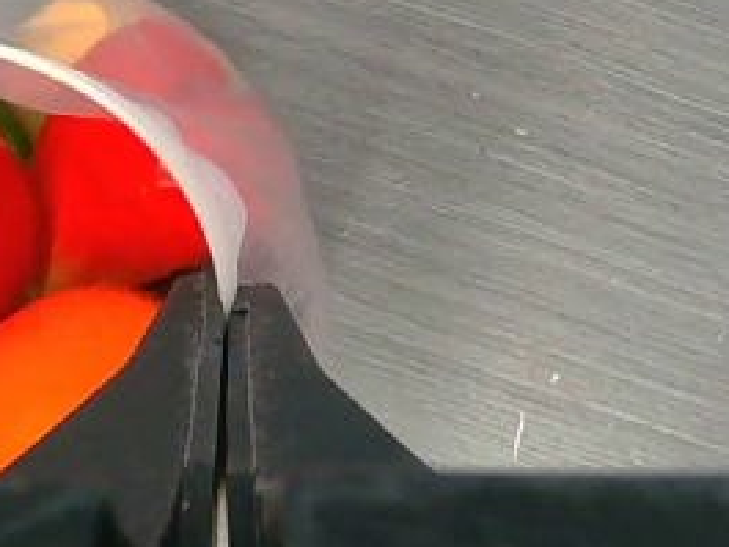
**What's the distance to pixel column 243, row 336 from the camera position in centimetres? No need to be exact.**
12 centimeters

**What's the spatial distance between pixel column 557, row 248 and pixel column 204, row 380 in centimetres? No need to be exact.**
32 centimeters

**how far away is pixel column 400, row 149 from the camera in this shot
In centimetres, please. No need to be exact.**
40 centimeters

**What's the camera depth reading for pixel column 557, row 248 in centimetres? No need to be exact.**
41 centimeters

